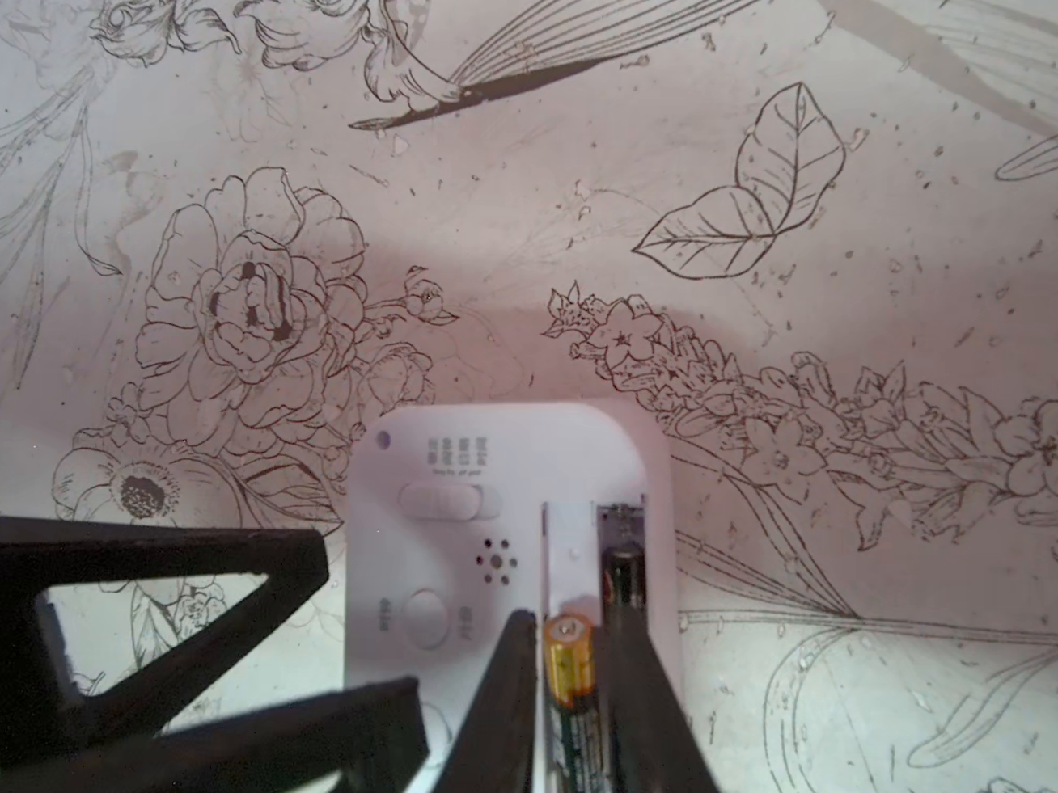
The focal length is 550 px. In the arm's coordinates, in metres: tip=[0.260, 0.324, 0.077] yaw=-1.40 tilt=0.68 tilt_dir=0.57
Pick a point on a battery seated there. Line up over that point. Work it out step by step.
Battery seated there: pixel (623, 574)
Spot straight below the gripper: (603, 605)
Error right in the picture ≈ 0.004 m
Error up in the picture ≈ 0.006 m
Picture right, in the arm's axes = (cos(yaw), sin(yaw)) = (cos(-1.40), sin(-1.40)) = (0.170, -0.985)
Picture up, in the arm's axes = (-sin(yaw), cos(yaw)) = (0.985, 0.170)
Move = error right × picture right + error up × picture up = 0.004 × (0.170, -0.985) + 0.006 × (0.985, 0.170) = (0.007, -0.003) m
Goal = tip + move = (0.260, 0.324) + (0.007, -0.003) = (0.267, 0.321) m
Length of the move = √(0.007² + (-0.003)²) = 0.008 m
Lined up before moving (within 0.02 m)? 0.008 < 0.02, so yes
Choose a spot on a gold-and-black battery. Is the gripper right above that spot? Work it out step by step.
Gold-and-black battery: pixel (568, 686)
Spot straight below the gripper: (603, 605)
Error right in the picture ≈ -0.008 m
Error up in the picture ≈ -0.015 m
Picture right, in the arm's axes = (cos(yaw), sin(yaw)) = (cos(-1.40), sin(-1.40)) = (0.170, -0.985)
Picture up, in the arm's axes = (-sin(yaw), cos(yaw)) = (0.985, 0.170)
Move = error right × picture right + error up × picture up = -0.008 × (0.170, -0.985) + (-0.015) × (0.985, 0.170) = (-0.016, 0.005) m
Goal = tip + move = (0.260, 0.324) + (-0.016, 0.005) = (0.244, 0.329) m
Length of the move = √((-0.016)² + 0.005²) = 0.017 m
Lined up (within 0.02 m)? 0.017 < 0.02, so yes
